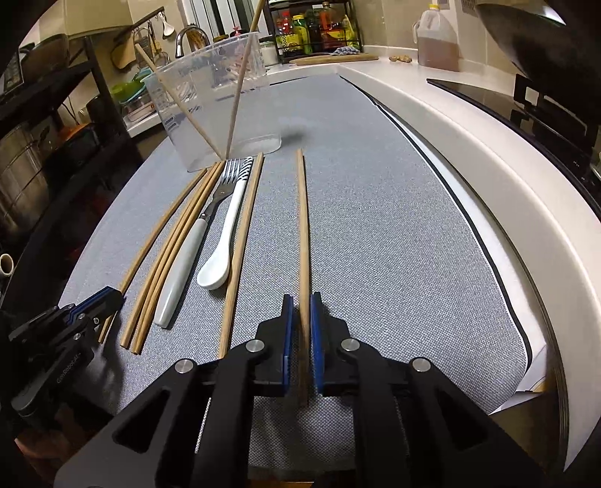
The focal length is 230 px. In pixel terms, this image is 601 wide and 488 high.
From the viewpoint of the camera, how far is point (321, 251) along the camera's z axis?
15.5 centimetres

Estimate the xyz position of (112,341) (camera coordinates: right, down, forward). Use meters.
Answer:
(-0.156, 0.079, 0.131)

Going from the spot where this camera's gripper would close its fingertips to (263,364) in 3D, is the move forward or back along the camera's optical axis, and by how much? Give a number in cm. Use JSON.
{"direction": "back", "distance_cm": 5.6}

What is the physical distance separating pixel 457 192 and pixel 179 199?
286mm

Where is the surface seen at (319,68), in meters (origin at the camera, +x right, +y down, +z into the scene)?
(0.062, -0.553, 0.562)

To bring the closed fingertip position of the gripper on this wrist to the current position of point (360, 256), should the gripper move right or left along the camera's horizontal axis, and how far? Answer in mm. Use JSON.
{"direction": "right", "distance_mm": 38}

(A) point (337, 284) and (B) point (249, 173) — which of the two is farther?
(B) point (249, 173)

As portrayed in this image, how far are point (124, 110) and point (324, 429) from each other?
59.77 inches

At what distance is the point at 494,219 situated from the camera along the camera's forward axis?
13.1cm

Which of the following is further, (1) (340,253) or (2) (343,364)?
(1) (340,253)

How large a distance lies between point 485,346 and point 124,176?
3.754 ft

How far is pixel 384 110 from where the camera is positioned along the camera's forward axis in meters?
0.300

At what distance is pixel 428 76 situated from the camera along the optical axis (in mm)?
337

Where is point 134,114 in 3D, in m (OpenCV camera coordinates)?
(-0.908, -0.722, 0.861)

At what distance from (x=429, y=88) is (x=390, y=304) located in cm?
32.8

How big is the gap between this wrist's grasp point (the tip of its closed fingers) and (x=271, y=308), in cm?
1.9

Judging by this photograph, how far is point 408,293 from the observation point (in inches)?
4.82

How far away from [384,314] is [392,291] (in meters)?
0.016

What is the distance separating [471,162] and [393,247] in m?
0.100

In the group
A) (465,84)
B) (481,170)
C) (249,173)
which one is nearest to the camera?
(481,170)

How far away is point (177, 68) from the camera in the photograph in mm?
172

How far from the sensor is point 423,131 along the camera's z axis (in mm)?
203

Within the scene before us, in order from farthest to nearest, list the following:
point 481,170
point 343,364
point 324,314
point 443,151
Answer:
point 443,151
point 481,170
point 324,314
point 343,364

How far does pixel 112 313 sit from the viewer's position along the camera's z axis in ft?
0.455

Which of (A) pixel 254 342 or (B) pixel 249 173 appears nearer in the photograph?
(A) pixel 254 342

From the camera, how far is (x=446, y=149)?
169 mm

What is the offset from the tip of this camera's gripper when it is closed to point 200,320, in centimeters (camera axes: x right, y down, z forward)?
(-6.6, 1.2, 0.6)
